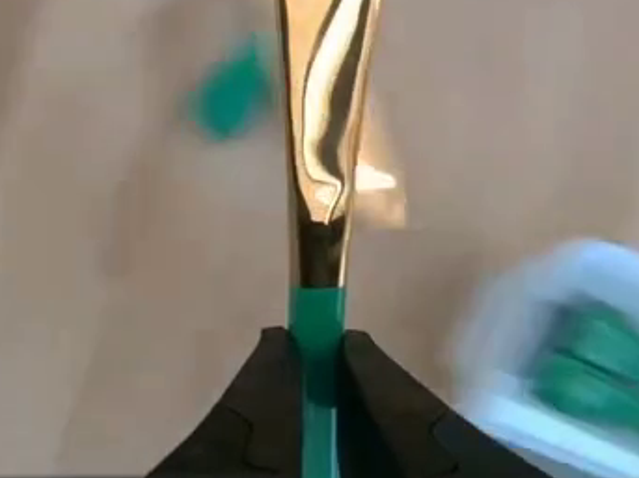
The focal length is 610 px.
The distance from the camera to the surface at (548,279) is 0.23 m.
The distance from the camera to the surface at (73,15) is 0.18 m.
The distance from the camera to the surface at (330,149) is 0.09 m.
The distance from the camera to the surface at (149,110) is 0.19 m.
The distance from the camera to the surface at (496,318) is 0.23 m.
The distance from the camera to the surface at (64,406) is 0.18 m.
